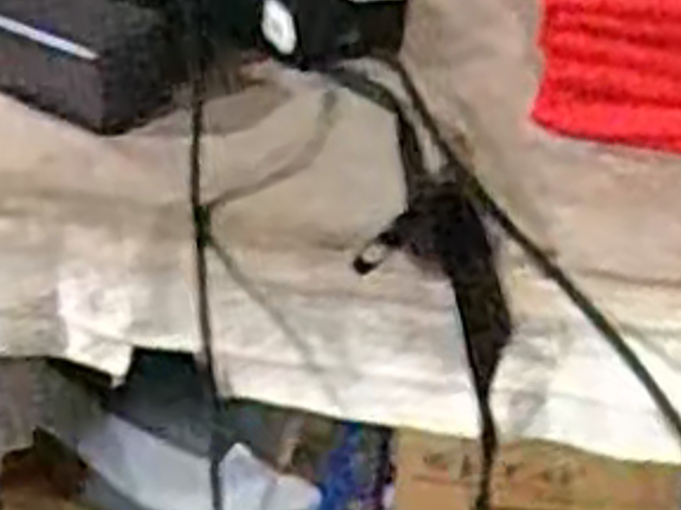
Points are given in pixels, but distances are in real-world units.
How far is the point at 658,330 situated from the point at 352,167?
0.547 ft

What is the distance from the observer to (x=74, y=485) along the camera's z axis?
1256mm

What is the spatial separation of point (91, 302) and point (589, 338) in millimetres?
237

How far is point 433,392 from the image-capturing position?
0.719 meters

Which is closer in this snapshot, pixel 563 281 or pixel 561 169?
pixel 563 281

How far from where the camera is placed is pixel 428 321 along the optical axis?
0.680m

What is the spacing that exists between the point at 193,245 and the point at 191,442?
1.950 feet

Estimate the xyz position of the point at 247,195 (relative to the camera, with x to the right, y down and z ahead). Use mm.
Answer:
(-43, -28, 704)

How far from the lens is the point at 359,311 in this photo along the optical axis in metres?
0.687

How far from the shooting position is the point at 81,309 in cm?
73.2

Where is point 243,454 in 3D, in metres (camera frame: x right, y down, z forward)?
(-0.082, 0.168, 1.295)

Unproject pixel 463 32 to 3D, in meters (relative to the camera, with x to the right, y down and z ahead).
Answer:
(0.070, -0.127, 0.853)

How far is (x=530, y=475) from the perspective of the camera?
1020mm

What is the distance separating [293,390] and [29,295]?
5.35 inches

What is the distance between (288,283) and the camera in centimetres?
68.4

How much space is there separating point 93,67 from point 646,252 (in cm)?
29.4

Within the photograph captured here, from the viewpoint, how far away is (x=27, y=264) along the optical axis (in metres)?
0.726

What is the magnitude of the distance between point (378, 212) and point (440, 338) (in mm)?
64

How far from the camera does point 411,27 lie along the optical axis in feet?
2.770
